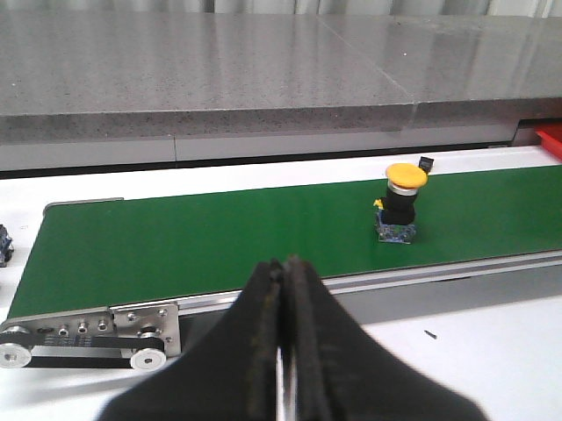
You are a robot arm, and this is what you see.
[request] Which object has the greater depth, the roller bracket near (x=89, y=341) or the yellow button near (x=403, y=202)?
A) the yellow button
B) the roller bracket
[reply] A
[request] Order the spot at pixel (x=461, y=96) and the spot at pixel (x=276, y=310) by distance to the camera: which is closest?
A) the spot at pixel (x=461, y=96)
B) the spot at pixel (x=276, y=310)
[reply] B
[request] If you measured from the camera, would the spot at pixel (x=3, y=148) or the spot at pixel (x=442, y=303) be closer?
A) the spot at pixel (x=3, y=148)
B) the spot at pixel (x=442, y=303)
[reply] B
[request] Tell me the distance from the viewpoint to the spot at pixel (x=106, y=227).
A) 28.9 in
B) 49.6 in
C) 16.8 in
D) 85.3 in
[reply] C
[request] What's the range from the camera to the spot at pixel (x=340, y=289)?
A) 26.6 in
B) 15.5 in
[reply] B
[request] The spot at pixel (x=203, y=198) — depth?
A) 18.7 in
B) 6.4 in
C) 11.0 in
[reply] A
